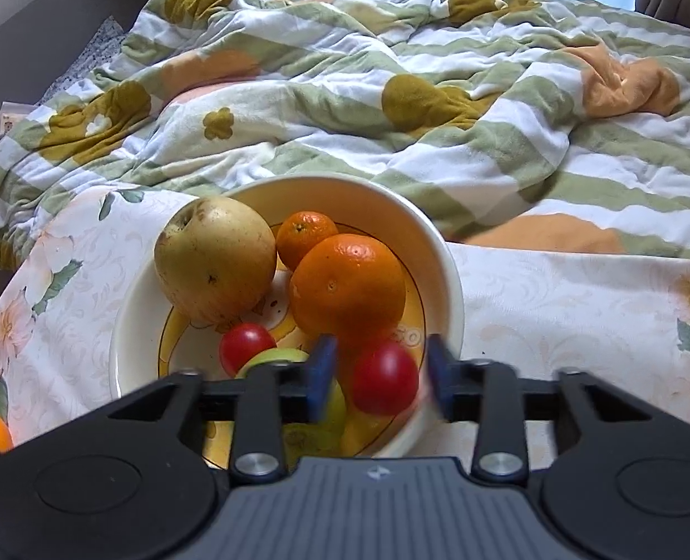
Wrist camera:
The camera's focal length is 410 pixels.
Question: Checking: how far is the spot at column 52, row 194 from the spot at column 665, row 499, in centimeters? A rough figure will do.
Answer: about 101 cm

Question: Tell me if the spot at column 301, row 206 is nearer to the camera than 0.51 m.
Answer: yes

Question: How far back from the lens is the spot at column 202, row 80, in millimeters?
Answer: about 762 mm

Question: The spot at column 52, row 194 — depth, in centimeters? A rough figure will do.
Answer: about 74 cm

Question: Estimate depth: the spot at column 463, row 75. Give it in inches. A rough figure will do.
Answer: about 25 in

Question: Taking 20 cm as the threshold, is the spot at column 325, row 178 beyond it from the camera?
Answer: yes

